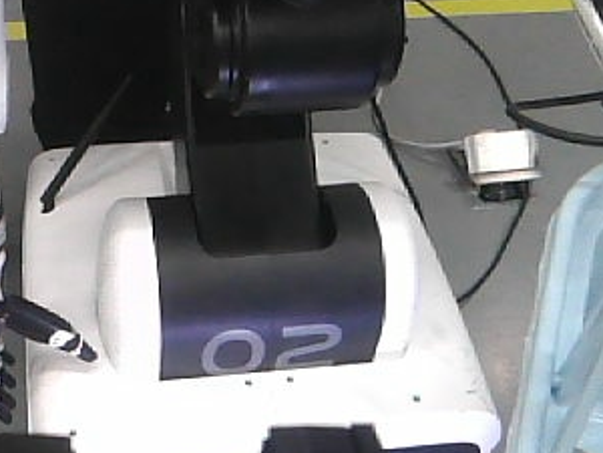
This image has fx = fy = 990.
What's the spatial distance between the spot at (439, 276) and the spot at (477, 425)?
[a] 32.2 centimetres [b] 17.8 centimetres

[b] 17.8 centimetres

What's the spatial distance between the spot at (157, 47) and the spot at (527, 208)?
[a] 115.6 centimetres [b] 167.6 centimetres [c] 79.8 centimetres [d] 243.0 centimetres

[c] 79.8 centimetres

What's the spatial distance between the spot at (73, 270) and the spot at (79, 117)?
[a] 6.9 centimetres [b] 44.7 centimetres [c] 12.9 centimetres [d] 24.0 centimetres

[d] 24.0 centimetres

How far does the spot at (439, 276) lie from the point of view of this shot?
[a] 968.6 centimetres [b] 108.1 centimetres [c] 466.4 centimetres [d] 224.5 centimetres

[b] 108.1 centimetres

Given the spot at (107, 123) and the spot at (527, 208), return the one farther from the camera.
[a] the spot at (527, 208) [b] the spot at (107, 123)

[a] the spot at (527, 208)

the spot at (79, 117) vs the spot at (73, 270), which is further away
[a] the spot at (79, 117) [b] the spot at (73, 270)

[a] the spot at (79, 117)

Depth estimate for the spot at (477, 425), please.
[a] 58.4 centimetres [b] 96.7 centimetres

[b] 96.7 centimetres

the camera and the spot at (157, 47) more than 70 centimetres apart?
[a] No [b] Yes

[b] Yes

